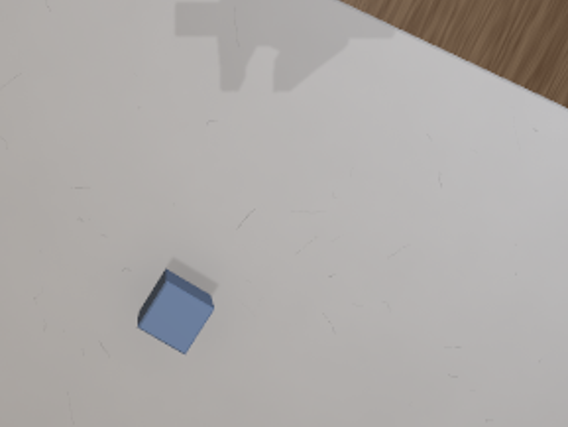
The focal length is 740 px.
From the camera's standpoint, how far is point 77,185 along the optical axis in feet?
1.424

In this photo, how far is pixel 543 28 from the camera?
1.369 meters

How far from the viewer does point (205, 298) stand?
0.439 m

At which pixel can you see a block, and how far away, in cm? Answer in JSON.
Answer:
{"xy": [175, 311], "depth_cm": 42.2}

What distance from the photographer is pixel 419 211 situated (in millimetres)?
472

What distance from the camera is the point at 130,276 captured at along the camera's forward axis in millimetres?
448

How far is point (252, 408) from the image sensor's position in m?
0.475

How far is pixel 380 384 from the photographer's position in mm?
486

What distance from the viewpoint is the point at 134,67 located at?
0.430m
